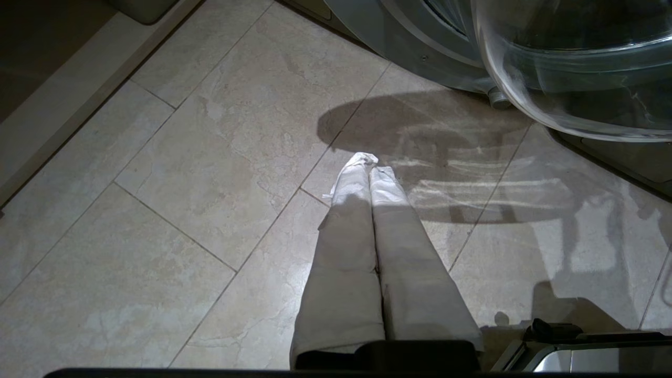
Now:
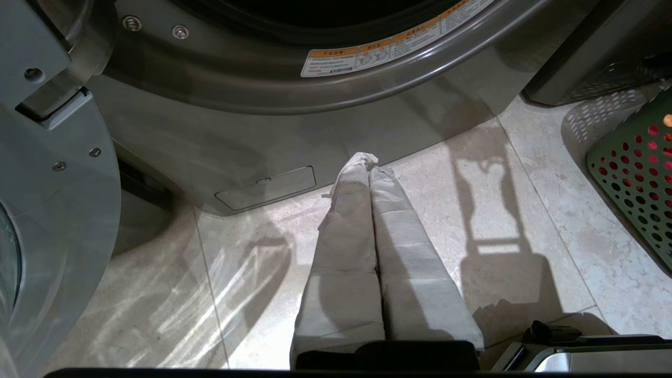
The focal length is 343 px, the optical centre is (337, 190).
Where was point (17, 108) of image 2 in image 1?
moved
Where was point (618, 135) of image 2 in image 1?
out of view
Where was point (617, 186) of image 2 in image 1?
out of view
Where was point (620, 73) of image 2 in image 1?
out of view
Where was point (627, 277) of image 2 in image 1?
out of view
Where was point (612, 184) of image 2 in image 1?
out of view
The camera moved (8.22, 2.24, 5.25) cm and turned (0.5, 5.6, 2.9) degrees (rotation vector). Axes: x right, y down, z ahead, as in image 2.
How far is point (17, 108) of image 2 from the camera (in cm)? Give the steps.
Match in image 1: it moved, so can't triangulate
Estimated depth ~ 18.5 cm
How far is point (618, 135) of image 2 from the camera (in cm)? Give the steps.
Match in image 1: out of view, so can't triangulate
Estimated depth ~ 60.7 cm
